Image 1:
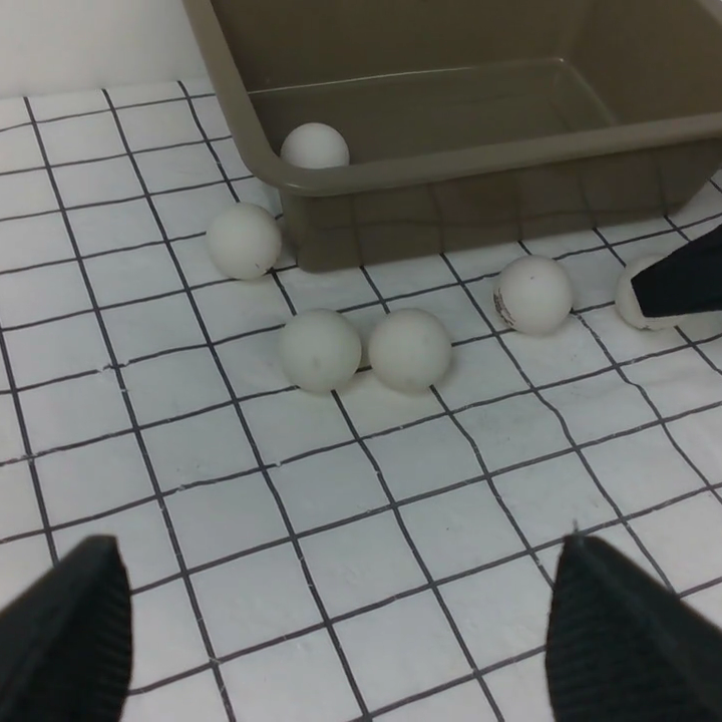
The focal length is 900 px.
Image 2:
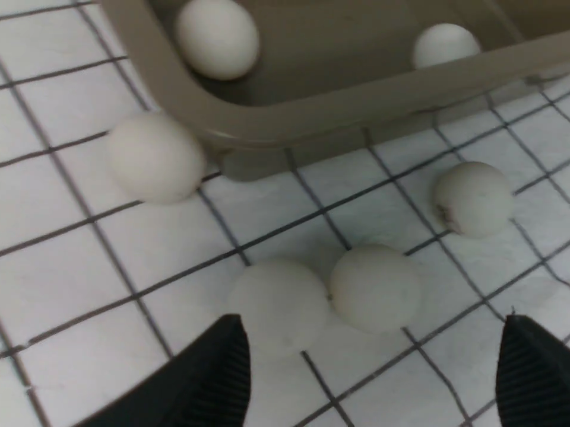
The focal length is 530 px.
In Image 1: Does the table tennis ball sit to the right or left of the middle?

Right

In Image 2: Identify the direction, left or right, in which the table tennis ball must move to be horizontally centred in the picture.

Left

